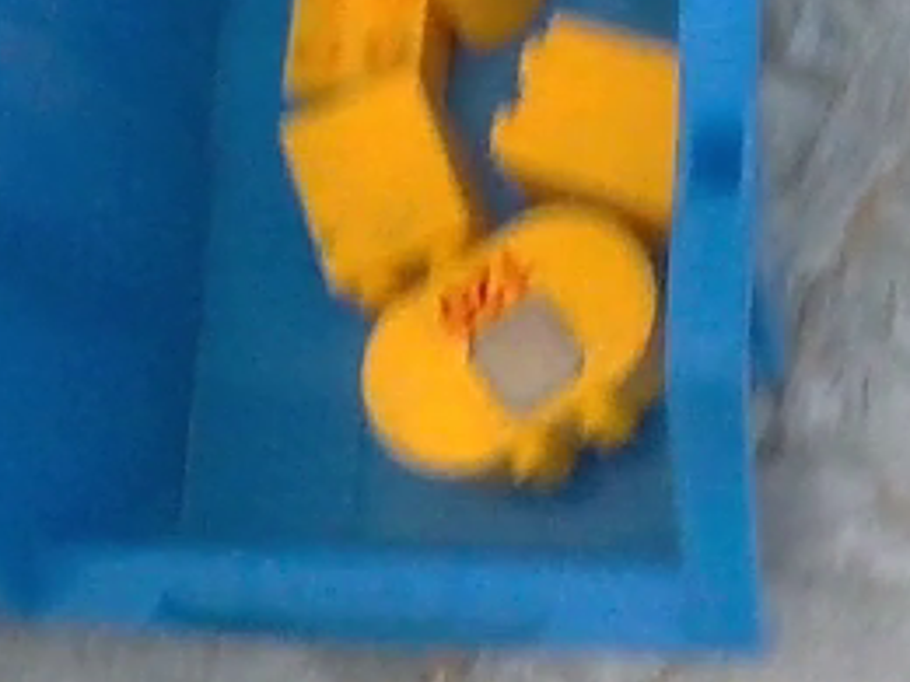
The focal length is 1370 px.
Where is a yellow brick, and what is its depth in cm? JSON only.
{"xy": [589, 131], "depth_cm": 27.4}
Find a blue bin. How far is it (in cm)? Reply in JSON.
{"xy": [36, 334], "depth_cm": 26.4}
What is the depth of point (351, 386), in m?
0.31
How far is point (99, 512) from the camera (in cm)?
28.6
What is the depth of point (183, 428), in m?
0.32
